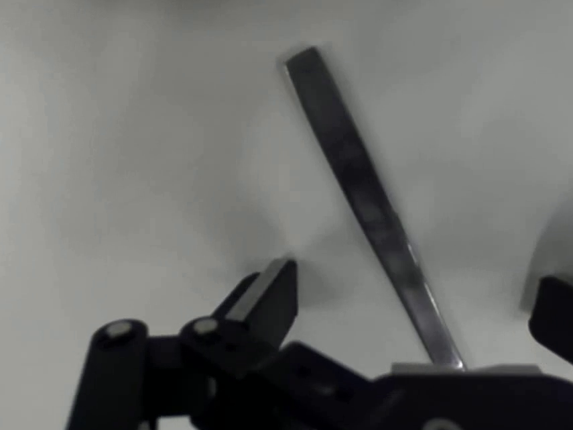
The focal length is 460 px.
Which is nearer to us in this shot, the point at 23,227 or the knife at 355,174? The knife at 355,174 is in front.
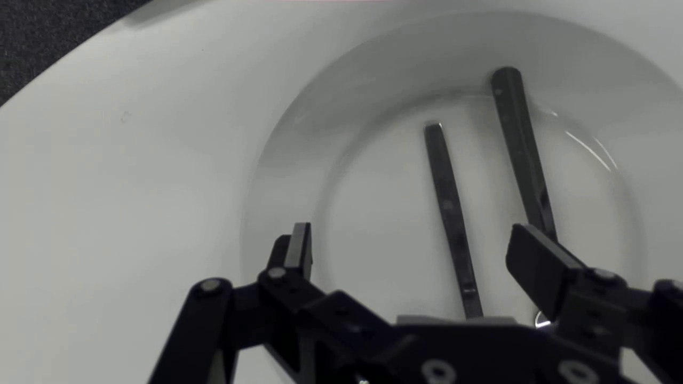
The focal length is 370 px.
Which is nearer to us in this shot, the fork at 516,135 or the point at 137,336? The fork at 516,135 is in front.
